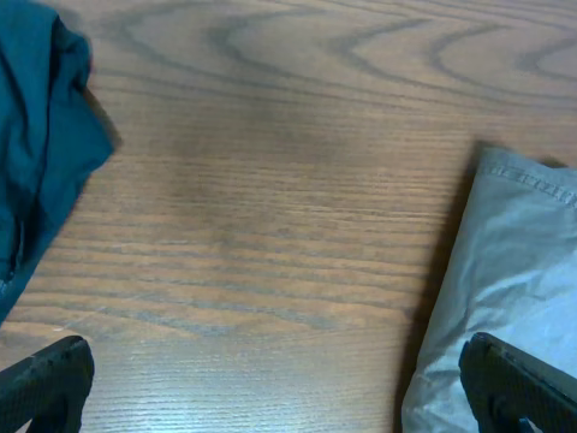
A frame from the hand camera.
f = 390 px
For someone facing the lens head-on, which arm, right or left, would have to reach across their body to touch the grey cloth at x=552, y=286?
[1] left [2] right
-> 2
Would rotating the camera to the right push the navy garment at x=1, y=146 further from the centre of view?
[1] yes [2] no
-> 1
